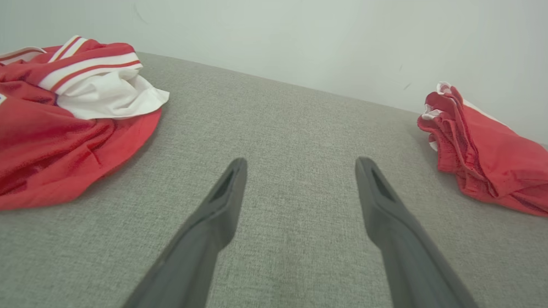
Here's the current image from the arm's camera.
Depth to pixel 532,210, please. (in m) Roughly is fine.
0.24 m
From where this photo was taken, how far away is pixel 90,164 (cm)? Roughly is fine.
21 cm
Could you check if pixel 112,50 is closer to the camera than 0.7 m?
Yes
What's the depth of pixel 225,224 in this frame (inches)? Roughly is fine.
3 in
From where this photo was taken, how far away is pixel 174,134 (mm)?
261 mm
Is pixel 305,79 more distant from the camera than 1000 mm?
No
